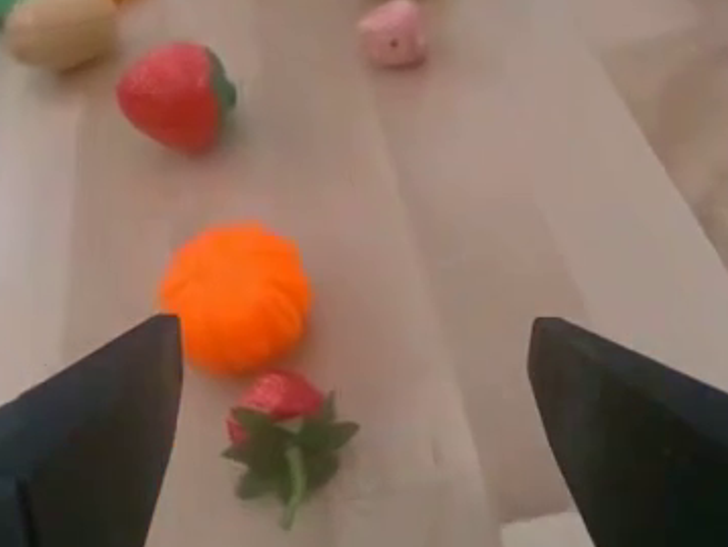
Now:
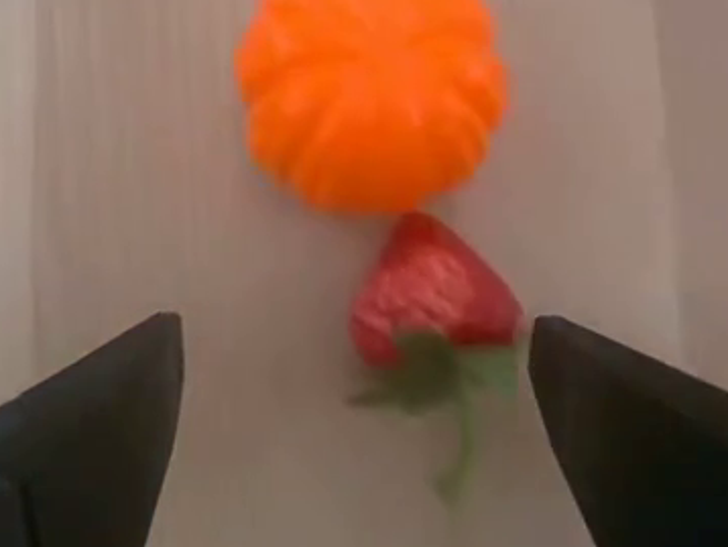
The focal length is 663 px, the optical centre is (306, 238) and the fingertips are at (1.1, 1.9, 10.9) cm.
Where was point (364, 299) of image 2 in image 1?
[231, 410]
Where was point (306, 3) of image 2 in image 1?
[190, 254]
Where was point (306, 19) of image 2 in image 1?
[189, 261]
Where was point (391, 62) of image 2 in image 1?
[233, 276]
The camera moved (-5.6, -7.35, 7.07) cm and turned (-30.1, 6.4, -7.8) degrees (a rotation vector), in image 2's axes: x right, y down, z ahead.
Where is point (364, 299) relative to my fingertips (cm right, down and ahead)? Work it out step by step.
Match in image 1: (231, 410)
Lens distortion: small
Without the rotation = (231, 410) rotated by (30.1, -6.4, 7.8) degrees = (153, 36)
Parallax in y = 36 - 299 = -263 px
Pixels from centre = 36 - 238 = -202 px
Depth = (focal length × move down - pixels from centre × move ahead) / parallax = (663 × (-7.35) - (-202) × 7.07) / (-263) = (-4873.05 - (-1428.14)) / (-263) = -3444.91 / (-263) = 13.1 cm
Right of the camera = (x - centre x) × depth / focal length = (364 - 306) × 13.1 / 663 = 1.1 cm
Down from the camera = (y - centre y) × depth / focal length = (299 - 238) × 13.1 / 663 = 1.2 cm
Offset = (right, down, depth) - fingertips = (1.1, 1.2, 13.1) - (1.1, 1.9, 10.9) = (0.0, -0.7, 2.2) cm
Between the fingers? no
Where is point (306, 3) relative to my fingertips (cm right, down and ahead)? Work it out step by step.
Match in image 1: (190, 254)
Lens distortion: small
Without the rotation = (190, 254) rotated by (30.1, -6.4, 7.8) degrees = (112, -156)
Parallax in x = 112 - 306 = -194 px
Pixels from centre = 112 - 306 = -194 px
Depth = (focal length × move right - pixels from centre × move ahead) / parallax = (663 × (-5.6) - (-194) × 7.07) / (-194) = (-3712.8 - (-1371.58)) / (-194) = -2341.22 / (-194) = 12.1 cm
Right of the camera = (x - centre x) × depth / focal length = (306 - 306) × 12.1 / 663 = 0.0 cm
Down from the camera = (y - centre y) × depth / focal length = (3 - 238) × 12.1 / 663 = -4.3 cm
Offset = (right, down, depth) - fingertips = (0.0, -4.3, 12.1) - (1.1, 1.9, 10.9) = (-1.1, -6.2, 1.2) cm
Between the fingers? no
